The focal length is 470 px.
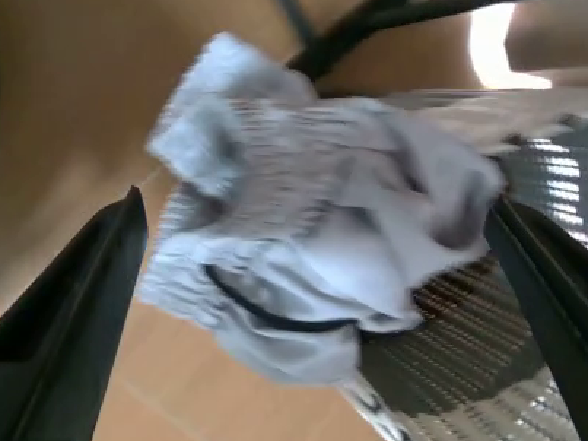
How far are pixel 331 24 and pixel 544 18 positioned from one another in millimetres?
346

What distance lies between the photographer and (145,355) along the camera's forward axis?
67.9 cm

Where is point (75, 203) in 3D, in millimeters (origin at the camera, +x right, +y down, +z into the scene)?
(-270, -20, 583)

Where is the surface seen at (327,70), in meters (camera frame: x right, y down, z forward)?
(0.047, -0.207, 0.670)

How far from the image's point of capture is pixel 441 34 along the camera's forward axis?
0.729m

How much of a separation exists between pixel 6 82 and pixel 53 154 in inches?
3.49

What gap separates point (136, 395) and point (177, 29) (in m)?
0.505

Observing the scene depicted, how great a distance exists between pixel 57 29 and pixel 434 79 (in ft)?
1.737

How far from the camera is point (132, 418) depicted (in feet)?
2.239

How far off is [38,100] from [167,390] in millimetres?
431

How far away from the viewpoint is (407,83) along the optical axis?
0.736 m

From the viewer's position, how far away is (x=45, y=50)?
52.2 cm

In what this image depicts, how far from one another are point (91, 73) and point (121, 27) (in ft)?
0.210

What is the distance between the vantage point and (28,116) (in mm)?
533

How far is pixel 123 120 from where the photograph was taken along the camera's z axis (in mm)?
576

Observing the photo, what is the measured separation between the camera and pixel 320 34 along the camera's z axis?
0.648 meters

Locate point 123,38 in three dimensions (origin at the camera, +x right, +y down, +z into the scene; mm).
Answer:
(-197, -210, 551)

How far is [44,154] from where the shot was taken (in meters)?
0.551
